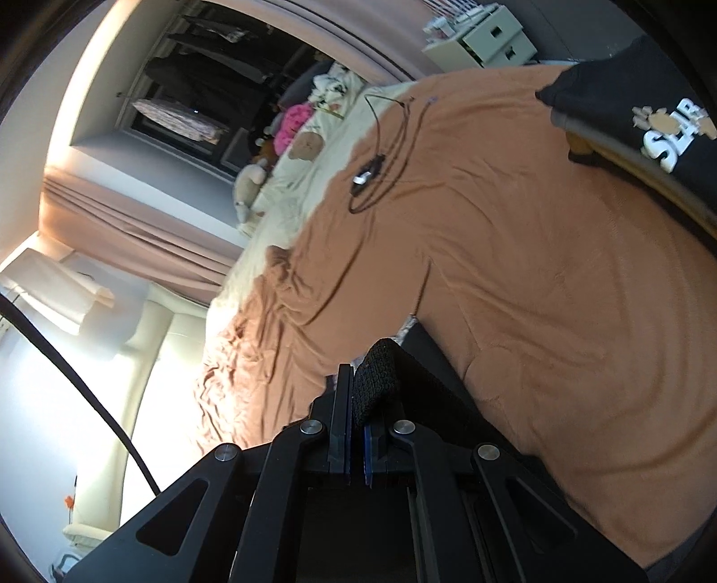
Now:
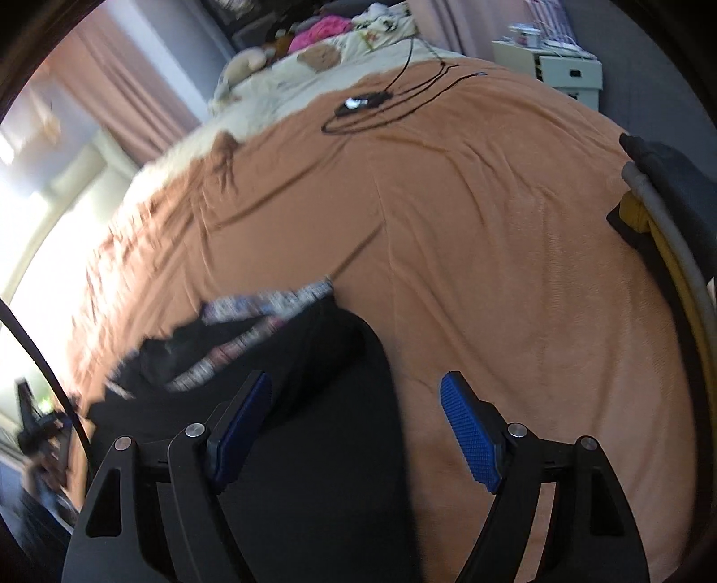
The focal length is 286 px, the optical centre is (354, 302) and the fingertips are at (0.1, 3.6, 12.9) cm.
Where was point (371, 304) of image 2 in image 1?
[446, 316]
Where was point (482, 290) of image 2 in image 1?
[512, 266]
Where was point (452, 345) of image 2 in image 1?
[505, 312]
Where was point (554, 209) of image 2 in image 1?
[531, 180]
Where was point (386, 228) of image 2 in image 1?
[434, 262]
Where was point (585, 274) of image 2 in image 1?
[569, 214]
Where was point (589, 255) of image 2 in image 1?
[567, 197]
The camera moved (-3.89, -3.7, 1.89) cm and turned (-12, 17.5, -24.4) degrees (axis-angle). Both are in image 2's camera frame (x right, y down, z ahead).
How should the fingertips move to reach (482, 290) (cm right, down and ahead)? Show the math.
Match in image 1: (512, 266)
Lens distortion: large, but it has little effect on this depth
Corrected for the turn = (512, 266) rotated by (12, -17.5, 24.4) degrees = (429, 258)
Parallax in x = 429 - 482 = -53 px
Pixels from centre = 429 - 354 = 75 px
Depth = (focal length × move right - pixels from centre × move ahead) / parallax = (286 × (-3.89) - 75 × 1.89) / (-53) = (-1112.54 - 141.75) / (-53) = -1254.29 / (-53) = 23.7 cm
Right of the camera ≈ 11.5 cm
Down from the camera ≈ -1.0 cm
From the fingertips = (right, down, depth) - fingertips = (11.5, -1.0, 23.7) - (0.1, 3.6, 12.9) = (11.4, -4.6, 10.8) cm
If I closed now, would that point be between the fingertips? no
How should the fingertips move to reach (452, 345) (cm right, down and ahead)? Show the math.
Match in image 1: (505, 312)
Lens distortion: too large to triangulate
Estimated depth ≈ 22.0 cm
Right of the camera ≈ 8.0 cm
Down from the camera ≈ 3.5 cm
From the fingertips = (right, down, depth) - fingertips = (8.0, 3.5, 22.0) - (0.1, 3.6, 12.9) = (7.9, -0.1, 9.1) cm
If I closed now, would that point be between the fingertips? no
